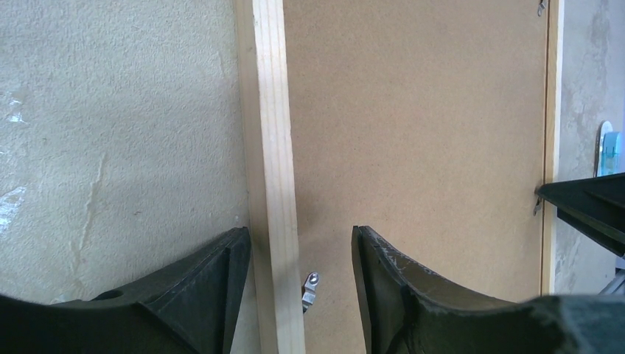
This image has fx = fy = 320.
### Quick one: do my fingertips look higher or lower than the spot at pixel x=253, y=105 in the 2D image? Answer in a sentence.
In the 2D image, the fingertips appear lower than the spot at pixel x=253, y=105.

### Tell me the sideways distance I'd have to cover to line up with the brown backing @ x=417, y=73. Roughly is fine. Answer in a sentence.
Lining my fingers up with the brown backing @ x=417, y=73 takes a sideways move of 7 centimetres to the right.

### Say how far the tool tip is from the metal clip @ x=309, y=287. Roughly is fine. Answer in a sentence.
From the fingertips, the distance to the metal clip @ x=309, y=287 comes to 4 centimetres.

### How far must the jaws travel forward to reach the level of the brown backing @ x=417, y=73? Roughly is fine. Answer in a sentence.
The forward distance from the fingertips along the gripper's pointing direction to the brown backing @ x=417, y=73 is 11 centimetres.

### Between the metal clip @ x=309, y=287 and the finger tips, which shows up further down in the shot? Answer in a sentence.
In the shot, the metal clip @ x=309, y=287 appears further down.

